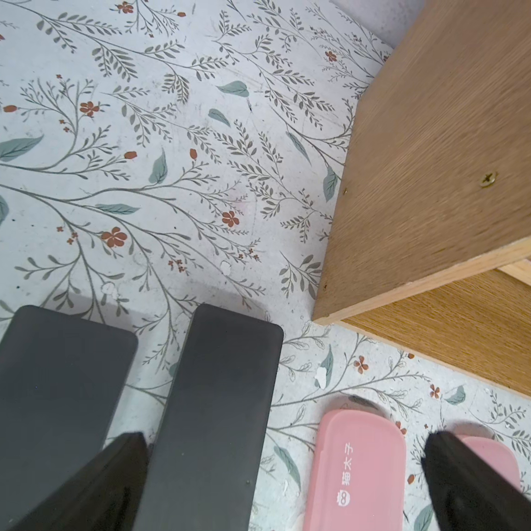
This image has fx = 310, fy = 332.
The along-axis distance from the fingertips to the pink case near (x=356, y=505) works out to 6.8 cm.
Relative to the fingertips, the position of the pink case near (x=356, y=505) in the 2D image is lower.
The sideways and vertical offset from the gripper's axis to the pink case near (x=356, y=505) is 4.6 cm right and 15.6 cm down.
